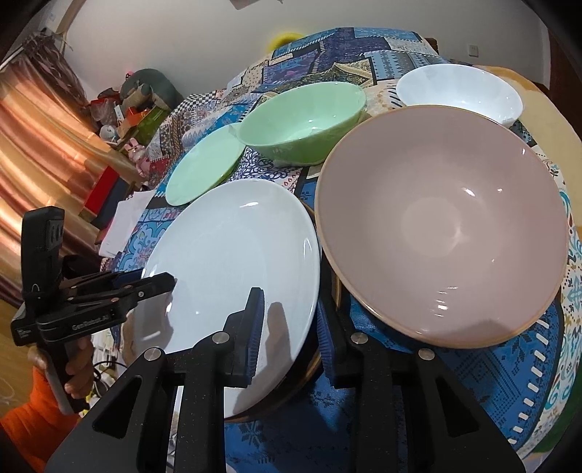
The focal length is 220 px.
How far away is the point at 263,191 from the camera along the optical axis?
0.516 feet

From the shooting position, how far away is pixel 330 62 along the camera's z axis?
0.404m

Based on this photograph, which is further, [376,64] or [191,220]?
[376,64]

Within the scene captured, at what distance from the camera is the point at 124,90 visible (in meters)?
1.149

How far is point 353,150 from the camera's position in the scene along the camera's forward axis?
0.449 ft

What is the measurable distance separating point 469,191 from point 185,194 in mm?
361

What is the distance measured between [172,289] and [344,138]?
0.614ft

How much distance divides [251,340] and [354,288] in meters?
0.048

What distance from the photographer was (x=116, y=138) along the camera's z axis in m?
1.246

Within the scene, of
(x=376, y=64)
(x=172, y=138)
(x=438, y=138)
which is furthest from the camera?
(x=172, y=138)

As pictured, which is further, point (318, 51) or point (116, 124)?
point (116, 124)

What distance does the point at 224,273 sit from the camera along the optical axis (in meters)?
0.160

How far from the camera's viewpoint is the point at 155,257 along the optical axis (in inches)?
7.73

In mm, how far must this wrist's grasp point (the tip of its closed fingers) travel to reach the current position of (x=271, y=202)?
69

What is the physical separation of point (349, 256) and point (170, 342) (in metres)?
0.149

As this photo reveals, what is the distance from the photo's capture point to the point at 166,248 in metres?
0.195

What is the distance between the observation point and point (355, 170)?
0.137 metres

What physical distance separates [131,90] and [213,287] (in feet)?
6.350

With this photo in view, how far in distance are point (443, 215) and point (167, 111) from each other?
182.2 centimetres

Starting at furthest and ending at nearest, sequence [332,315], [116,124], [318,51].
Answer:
[116,124] → [318,51] → [332,315]

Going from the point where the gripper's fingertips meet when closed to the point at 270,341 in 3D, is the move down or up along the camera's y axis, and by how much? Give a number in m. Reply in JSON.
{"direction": "down", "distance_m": 0.018}

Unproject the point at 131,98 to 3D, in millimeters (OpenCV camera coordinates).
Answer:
(-1173, -1098, 1153)

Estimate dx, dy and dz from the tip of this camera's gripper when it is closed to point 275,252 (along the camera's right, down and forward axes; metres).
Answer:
(-0.007, -0.030, 0.010)

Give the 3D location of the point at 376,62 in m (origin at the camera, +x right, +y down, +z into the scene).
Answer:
(0.188, -0.367, 0.323)

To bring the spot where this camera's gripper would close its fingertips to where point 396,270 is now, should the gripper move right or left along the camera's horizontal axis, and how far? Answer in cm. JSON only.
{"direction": "right", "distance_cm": 6.6}

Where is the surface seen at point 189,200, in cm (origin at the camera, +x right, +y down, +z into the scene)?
(-13.9, -6.0, 30.3)

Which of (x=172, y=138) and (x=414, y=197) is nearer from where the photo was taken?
(x=414, y=197)
